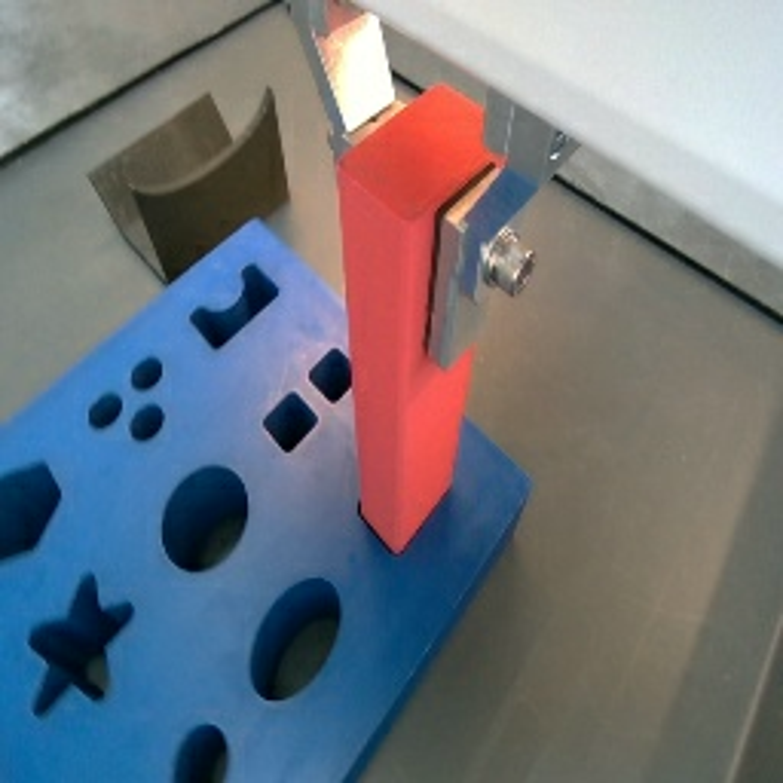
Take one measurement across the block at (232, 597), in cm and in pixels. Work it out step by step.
Physical size ≈ 23.2 cm
Edges: (31, 407), (377, 735)
Size in the image = √((377 - 31)² + (735 - 407)²) = 477 px
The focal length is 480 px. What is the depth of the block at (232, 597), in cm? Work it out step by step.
Depth = focal length · physical size / size in the image = 480 · 23.2 / 477 = 23.3 cm
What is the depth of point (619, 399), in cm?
32.5
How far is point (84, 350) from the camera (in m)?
0.351
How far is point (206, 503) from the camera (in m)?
0.268
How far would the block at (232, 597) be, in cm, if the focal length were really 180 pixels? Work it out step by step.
Depth = focal length · physical size / size in the image = 180 · 23.2 / 477 = 8.8 cm
